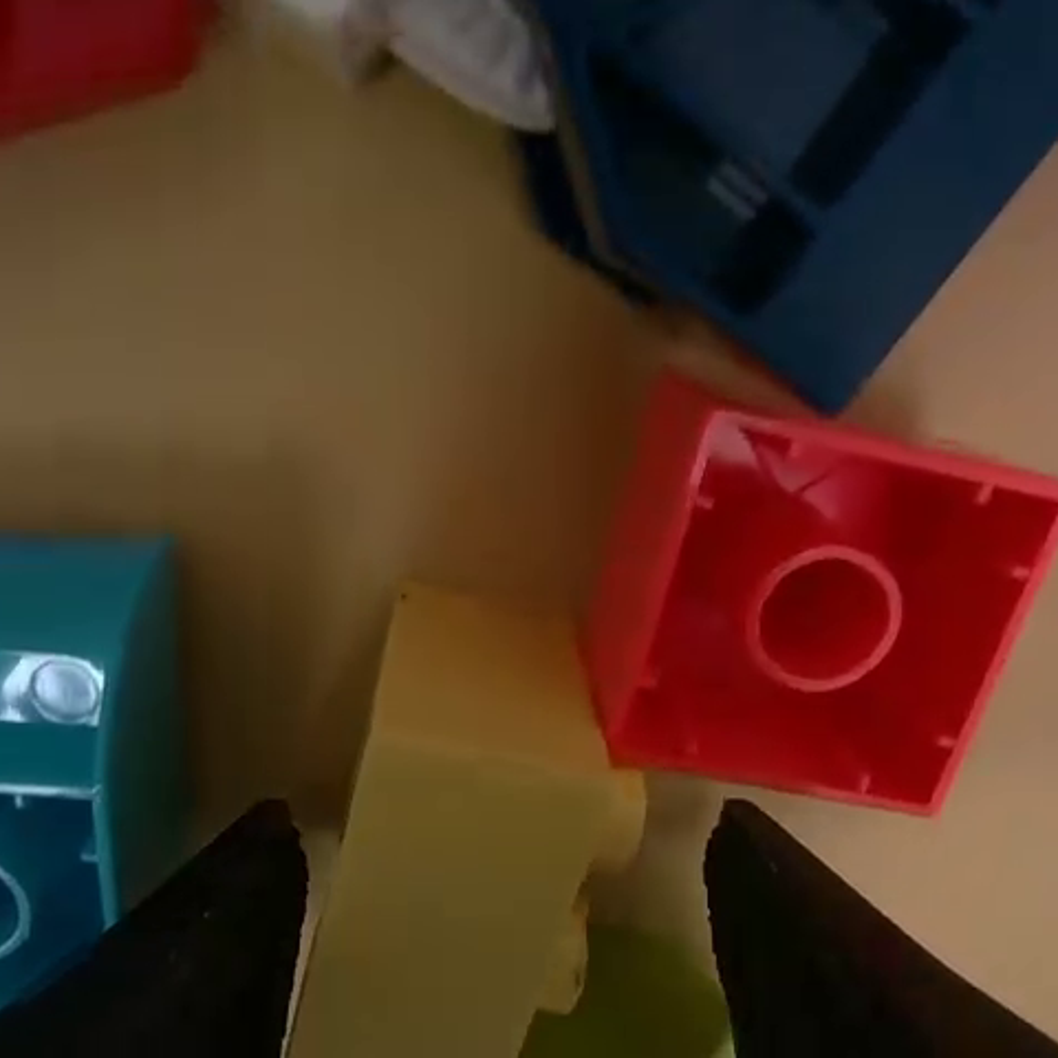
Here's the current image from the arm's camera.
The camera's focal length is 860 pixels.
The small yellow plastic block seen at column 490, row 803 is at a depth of 7 cm.
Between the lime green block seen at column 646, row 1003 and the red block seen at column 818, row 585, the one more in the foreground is the red block.
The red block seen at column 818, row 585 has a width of 4 cm.
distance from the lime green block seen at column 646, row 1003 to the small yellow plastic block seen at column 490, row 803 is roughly 5 cm
